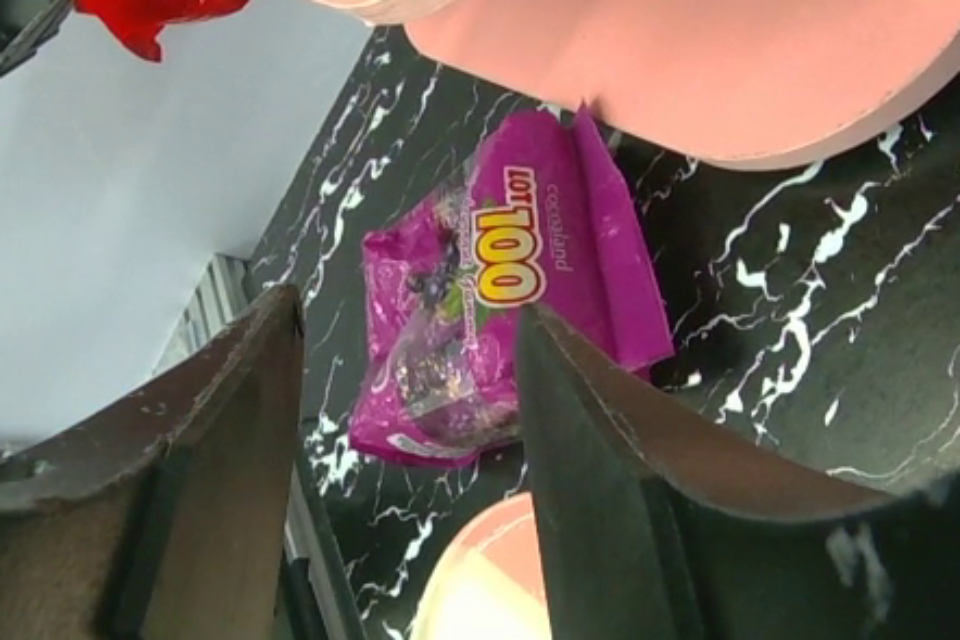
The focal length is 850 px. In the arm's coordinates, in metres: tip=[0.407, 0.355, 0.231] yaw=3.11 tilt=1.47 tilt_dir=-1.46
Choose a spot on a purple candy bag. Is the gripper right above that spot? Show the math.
Purple candy bag: pixel (533, 222)
Where the gripper would land: (956, 474)
Offset right in the image ≈ -0.112 m
Offset up in the image ≈ 0.120 m
Image right, in the arm's axes = (cos(yaw), sin(yaw)) = (cos(3.11), sin(3.11)) = (-1.000, 0.032)
Image up, in the arm's axes = (-sin(yaw), cos(yaw)) = (-0.032, -1.000)
Move = offset right · image right + offset up · image up = -0.112 · (-1.000, 0.032) + 0.120 · (-0.032, -1.000) = (0.108, -0.124) m
Goal = tip + move = (0.407, 0.355) + (0.108, -0.124) = (0.515, 0.231) m
Distance to move = √(0.108² + (-0.124)²) = 0.164 m
Lined up (within 0.02 m)? 0.164 ≥ 0.02, so no
